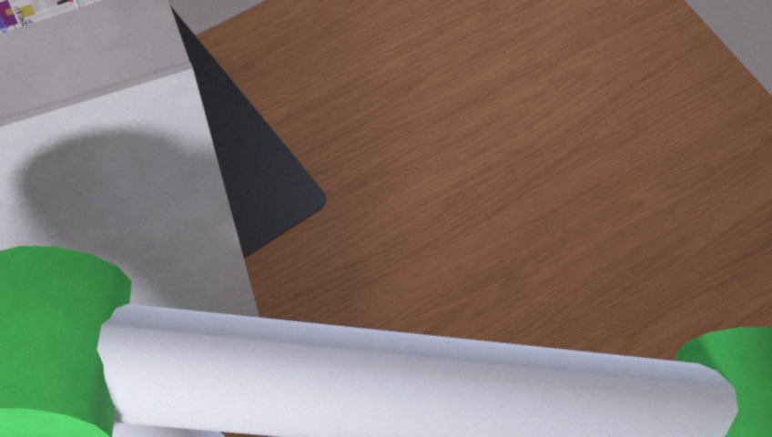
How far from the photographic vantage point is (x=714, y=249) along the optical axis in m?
1.61

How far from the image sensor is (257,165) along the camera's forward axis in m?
1.69

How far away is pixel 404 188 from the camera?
1666 millimetres

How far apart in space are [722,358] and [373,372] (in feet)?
0.91

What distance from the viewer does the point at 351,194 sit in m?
1.66

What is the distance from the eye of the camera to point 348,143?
169.9cm

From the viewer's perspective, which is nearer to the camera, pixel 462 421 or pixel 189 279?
pixel 462 421

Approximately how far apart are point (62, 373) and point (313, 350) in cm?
17.0

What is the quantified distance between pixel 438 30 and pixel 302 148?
250 millimetres

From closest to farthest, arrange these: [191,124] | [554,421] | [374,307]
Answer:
[554,421], [191,124], [374,307]

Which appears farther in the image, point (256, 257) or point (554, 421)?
point (256, 257)

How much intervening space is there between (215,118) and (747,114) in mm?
674

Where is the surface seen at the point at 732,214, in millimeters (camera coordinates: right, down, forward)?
(419, -5, 1635)

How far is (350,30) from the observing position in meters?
1.78

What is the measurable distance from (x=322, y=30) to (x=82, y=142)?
0.82m

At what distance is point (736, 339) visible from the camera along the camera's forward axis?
1.02 metres

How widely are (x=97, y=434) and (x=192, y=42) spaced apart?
972 mm

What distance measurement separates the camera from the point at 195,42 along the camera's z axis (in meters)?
1.78

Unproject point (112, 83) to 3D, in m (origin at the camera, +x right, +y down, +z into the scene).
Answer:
(-0.196, -0.097, 0.969)

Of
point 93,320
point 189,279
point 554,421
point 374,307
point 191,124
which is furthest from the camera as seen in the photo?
point 374,307

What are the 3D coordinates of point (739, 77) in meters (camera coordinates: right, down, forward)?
(0.453, -0.180, 1.729)

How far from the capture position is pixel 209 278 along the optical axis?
1.25 m

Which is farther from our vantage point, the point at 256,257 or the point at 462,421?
the point at 256,257
